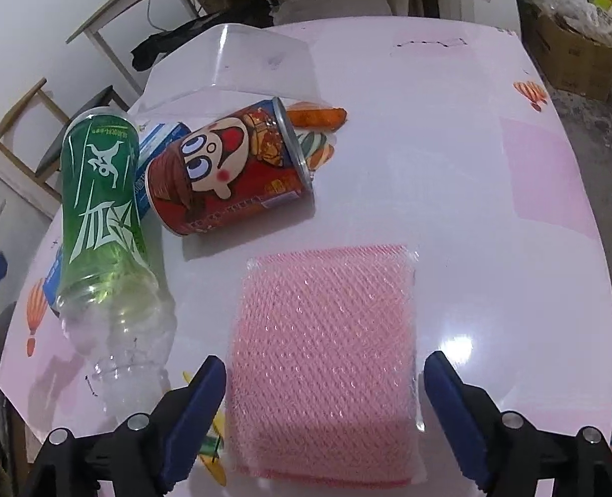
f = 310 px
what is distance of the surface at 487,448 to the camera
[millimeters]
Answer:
55 millimeters
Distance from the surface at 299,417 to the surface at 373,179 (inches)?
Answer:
5.7 inches
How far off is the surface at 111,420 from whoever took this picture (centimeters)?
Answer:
15.8 centimeters
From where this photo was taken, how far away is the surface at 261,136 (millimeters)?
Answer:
150 millimeters
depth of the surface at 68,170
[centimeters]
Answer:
16.5 centimeters
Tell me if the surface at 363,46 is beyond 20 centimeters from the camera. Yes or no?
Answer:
yes
